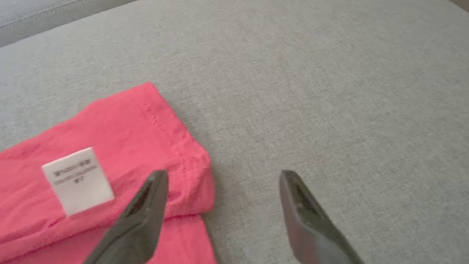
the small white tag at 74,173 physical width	27 millimeters.
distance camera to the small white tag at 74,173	151 millimeters.
